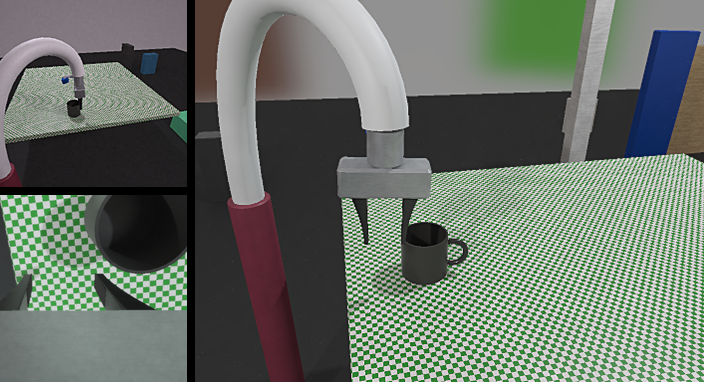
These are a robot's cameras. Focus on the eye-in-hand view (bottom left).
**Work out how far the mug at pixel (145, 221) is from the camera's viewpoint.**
248 mm

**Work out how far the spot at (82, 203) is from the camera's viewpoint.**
230 mm

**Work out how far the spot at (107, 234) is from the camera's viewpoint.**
247 mm

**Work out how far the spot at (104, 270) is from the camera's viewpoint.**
271 mm

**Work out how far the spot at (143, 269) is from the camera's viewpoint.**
194 mm

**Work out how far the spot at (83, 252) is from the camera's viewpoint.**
256 mm

